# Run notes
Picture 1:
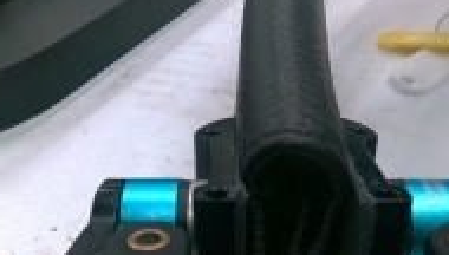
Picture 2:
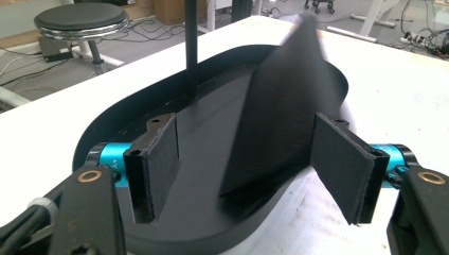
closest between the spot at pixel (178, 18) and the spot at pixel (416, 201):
spot at pixel (416, 201)
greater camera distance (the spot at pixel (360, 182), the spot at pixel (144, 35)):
spot at pixel (144, 35)
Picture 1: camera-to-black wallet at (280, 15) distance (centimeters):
12
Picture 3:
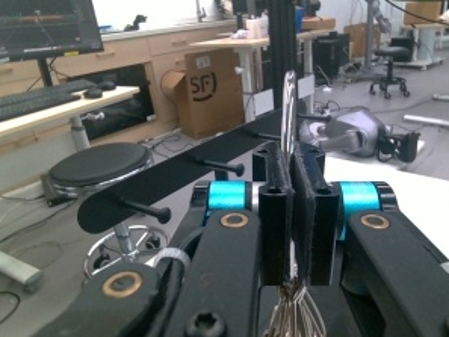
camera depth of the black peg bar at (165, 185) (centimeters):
22
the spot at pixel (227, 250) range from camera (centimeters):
6
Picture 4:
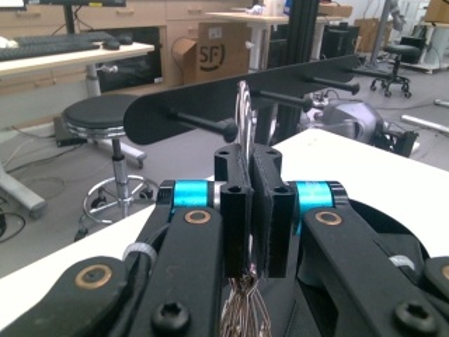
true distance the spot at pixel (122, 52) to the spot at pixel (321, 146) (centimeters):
109
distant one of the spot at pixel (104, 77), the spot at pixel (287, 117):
spot at pixel (104, 77)
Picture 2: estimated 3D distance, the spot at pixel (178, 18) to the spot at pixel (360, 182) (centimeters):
254
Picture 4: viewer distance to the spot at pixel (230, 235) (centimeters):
9
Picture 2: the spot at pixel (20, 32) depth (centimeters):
130
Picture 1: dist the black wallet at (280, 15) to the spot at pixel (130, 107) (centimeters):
15
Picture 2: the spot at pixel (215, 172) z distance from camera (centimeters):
19
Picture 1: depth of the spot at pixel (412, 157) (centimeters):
21
